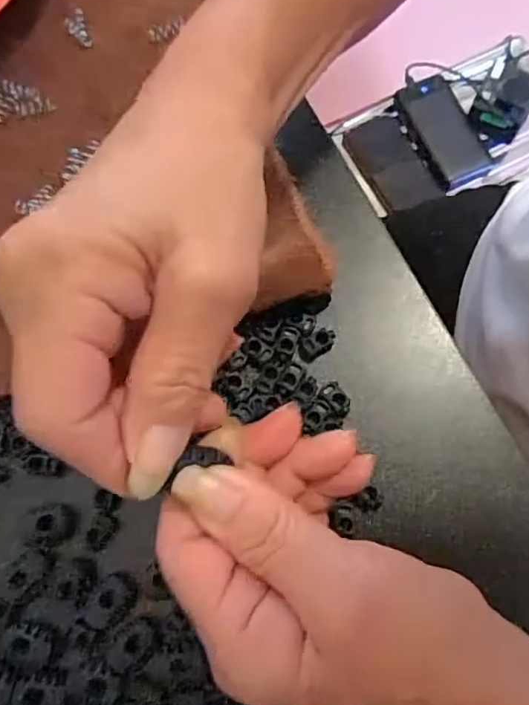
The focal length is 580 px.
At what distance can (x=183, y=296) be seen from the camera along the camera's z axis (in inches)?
5.95

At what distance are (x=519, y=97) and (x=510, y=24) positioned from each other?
5.88 inches

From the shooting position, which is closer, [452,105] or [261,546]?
[261,546]

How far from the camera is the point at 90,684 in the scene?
224 mm

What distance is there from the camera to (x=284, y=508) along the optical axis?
6.60 inches

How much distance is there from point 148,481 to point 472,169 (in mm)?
742

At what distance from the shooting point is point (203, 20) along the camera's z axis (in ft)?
0.614

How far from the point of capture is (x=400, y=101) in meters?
0.795

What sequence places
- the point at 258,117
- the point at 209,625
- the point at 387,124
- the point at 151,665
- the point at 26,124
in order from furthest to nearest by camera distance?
1. the point at 387,124
2. the point at 26,124
3. the point at 151,665
4. the point at 258,117
5. the point at 209,625

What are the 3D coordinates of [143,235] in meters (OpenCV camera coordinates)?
(-0.031, -0.029, 0.149)

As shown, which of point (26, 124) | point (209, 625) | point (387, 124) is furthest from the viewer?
point (387, 124)

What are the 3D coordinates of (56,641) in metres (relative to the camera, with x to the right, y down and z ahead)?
(-0.085, 0.119, 0.231)

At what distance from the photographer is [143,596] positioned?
0.240 metres

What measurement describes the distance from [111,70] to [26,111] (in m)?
0.050

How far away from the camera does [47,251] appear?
13.9 centimetres

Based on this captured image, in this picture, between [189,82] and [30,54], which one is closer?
[189,82]

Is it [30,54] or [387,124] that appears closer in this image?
[30,54]

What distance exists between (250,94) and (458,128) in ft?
2.305

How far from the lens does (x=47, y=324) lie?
14.0cm

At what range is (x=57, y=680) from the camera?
0.224 m

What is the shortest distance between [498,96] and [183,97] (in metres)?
0.705

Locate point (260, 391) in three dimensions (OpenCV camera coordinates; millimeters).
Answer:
(-2, 18, 258)

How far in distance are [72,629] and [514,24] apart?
0.919 meters
